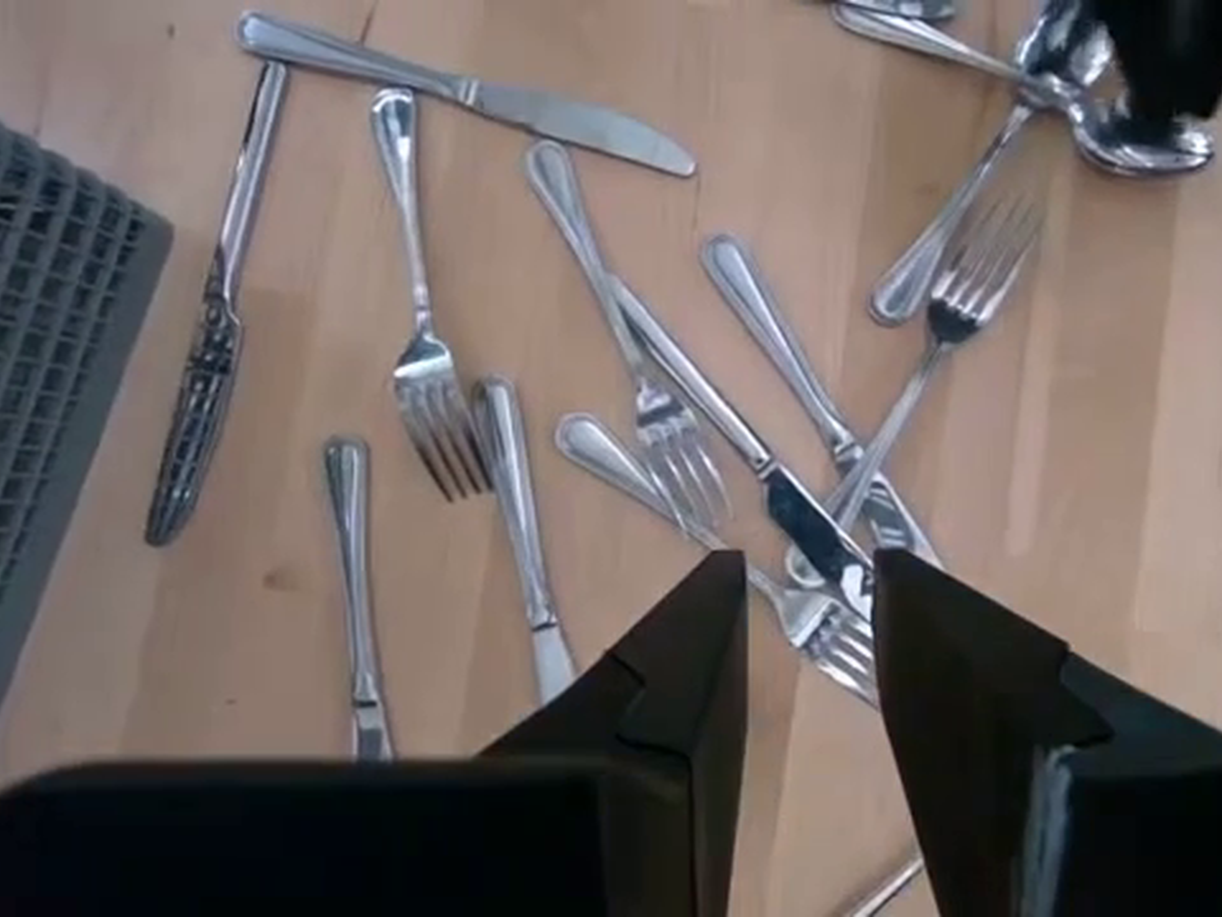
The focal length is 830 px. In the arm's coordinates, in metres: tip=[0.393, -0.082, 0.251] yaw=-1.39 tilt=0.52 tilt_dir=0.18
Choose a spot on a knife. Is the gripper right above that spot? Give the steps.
Knife: pixel (810, 528)
Where the gripper would land: (749, 596)
Offset right in the picture ~ 0.027 m
Offset up in the picture ~ 0.030 m
Picture right, in the arm's axes = (cos(yaw), sin(yaw)) = (cos(-1.39), sin(-1.39)) = (0.180, -0.984)
Picture up, in the arm's axes = (-sin(yaw), cos(yaw)) = (0.984, 0.180)
Move = offset right * picture right + offset up * picture up = 0.027 * (0.180, -0.984) + 0.030 * (0.984, 0.180) = (0.034, -0.021) m
New position = tip + move = (0.393, -0.082) + (0.034, -0.021) = (0.427, -0.103) m
Distance to move = sqrt(0.034**2 + (-0.021)**2) = 0.040 m
Lined up (within 0.02 m)? 0.040 >= 0.02, so no
